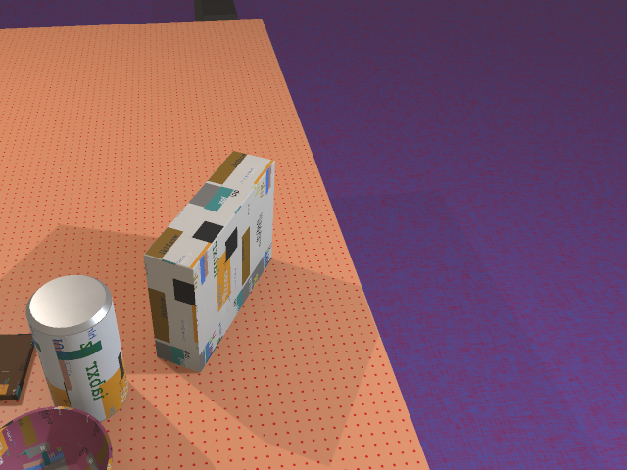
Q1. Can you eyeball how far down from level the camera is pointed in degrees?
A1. 39 degrees

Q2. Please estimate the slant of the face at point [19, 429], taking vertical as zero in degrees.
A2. 18 degrees

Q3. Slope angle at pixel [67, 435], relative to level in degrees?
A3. 52 degrees

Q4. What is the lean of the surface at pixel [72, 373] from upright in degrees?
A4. 0 degrees

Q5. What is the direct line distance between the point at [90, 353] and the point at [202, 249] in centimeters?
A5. 12.2 cm

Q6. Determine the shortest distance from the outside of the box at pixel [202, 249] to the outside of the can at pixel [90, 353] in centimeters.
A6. 3.7 cm

